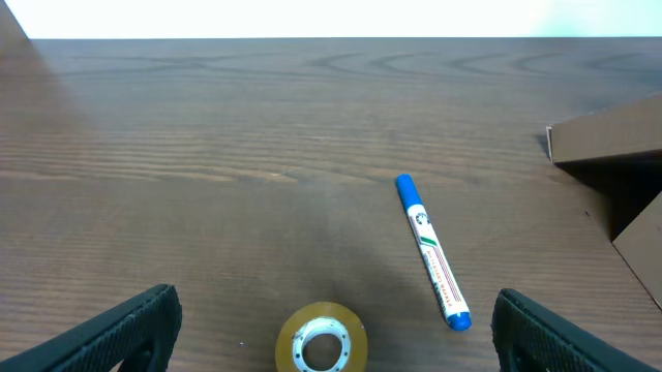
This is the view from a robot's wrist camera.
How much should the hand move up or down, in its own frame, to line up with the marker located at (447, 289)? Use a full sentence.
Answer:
The gripper's vertical error to the marker located at (447, 289), expressed in its own frame, is 93 mm down.
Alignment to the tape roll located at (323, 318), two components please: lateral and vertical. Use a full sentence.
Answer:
Before approaching the tape roll located at (323, 318), the arm must first move 6 mm to the left and 99 mm down.
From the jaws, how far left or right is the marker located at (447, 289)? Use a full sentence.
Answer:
The lateral shift required before the jaws line up with the marker located at (447, 289) is 79 mm to the right.
